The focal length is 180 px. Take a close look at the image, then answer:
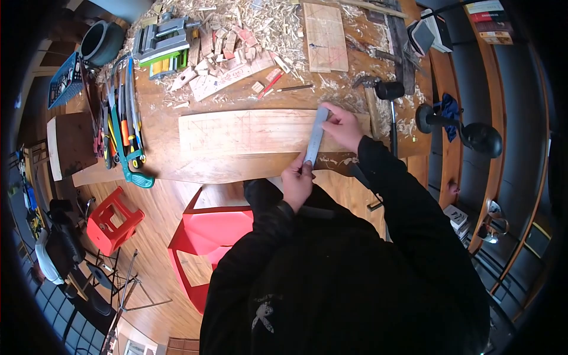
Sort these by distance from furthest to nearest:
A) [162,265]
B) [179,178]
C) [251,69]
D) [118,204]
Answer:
[162,265], [118,204], [179,178], [251,69]

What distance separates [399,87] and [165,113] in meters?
0.693

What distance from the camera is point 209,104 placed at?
427mm

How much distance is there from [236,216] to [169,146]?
20.31 inches

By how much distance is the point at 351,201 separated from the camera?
4.655 ft

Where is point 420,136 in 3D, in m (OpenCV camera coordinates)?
(0.514, -0.143, 0.545)

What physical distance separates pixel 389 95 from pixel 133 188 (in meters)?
1.754

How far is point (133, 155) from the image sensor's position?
40.0cm

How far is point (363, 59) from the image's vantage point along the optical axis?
1.454ft

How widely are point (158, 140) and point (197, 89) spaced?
18.7 centimetres

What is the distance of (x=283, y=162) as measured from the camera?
50.4 centimetres

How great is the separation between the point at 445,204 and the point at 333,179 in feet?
2.982

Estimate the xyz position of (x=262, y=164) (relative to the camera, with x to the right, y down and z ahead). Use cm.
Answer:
(-6.6, -2.7, 50.7)

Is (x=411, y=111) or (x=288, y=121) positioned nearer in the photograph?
(x=288, y=121)

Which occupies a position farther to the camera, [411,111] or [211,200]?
[211,200]

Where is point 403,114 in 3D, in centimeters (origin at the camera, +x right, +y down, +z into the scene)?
(40.7, -20.8, 50.8)

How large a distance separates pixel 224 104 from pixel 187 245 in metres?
0.769

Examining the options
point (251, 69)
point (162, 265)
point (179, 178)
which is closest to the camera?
point (251, 69)

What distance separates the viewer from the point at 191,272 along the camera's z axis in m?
1.376

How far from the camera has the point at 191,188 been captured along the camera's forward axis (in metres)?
1.220

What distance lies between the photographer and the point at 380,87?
43.6 cm

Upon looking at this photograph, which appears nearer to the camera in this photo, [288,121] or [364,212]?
[288,121]

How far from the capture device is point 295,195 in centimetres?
40.8
